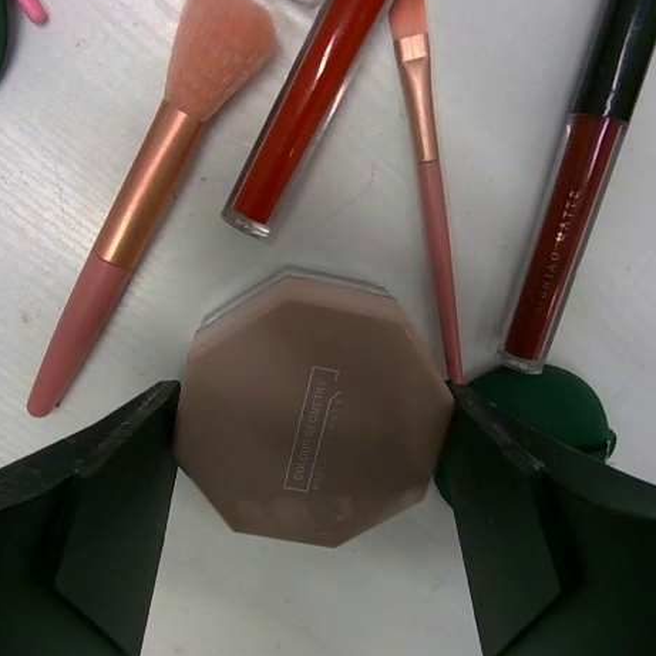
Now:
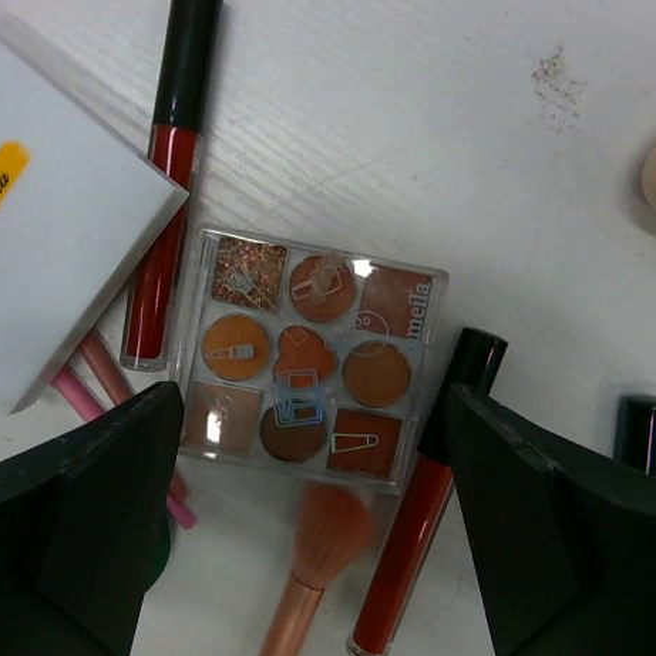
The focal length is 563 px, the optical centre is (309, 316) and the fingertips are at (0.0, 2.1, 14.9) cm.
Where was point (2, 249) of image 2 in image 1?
out of view
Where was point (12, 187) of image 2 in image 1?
out of view
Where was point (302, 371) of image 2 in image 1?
out of view
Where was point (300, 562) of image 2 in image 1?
[174, 84]
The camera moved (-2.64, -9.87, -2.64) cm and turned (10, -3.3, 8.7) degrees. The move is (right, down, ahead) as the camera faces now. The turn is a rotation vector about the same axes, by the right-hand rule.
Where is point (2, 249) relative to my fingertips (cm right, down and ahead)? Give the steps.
Same point in image 1: out of view, so can't triangulate
Depth ~ 13.9 cm
Right of the camera = (x - centre x) * depth / focal length = (2 - 309) * 13.9 / 563 = -7.6 cm
Down from the camera = (y - centre y) * depth / focal length = (249 - 316) * 13.9 / 563 = -1.7 cm
Offset = (right, down, depth) - fingertips = (-7.6, -1.7, 13.9) - (0.0, 2.1, 14.9) = (-7.6, -3.8, -1.0) cm
Would the fingertips close on that exact spot? no
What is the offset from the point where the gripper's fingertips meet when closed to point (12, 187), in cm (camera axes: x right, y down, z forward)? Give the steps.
Same point in image 1: out of view, so can't triangulate
Depth ~ 13.7 cm
Right of the camera = (x - centre x) * depth / focal length = (12 - 309) * 13.7 / 563 = -7.2 cm
Down from the camera = (y - centre y) * depth / focal length = (187 - 316) * 13.7 / 563 = -3.1 cm
Offset = (right, down, depth) - fingertips = (-7.2, -3.1, 13.7) - (0.0, 2.1, 14.9) = (-7.2, -5.2, -1.2) cm
Would the fingertips close on that exact spot? no
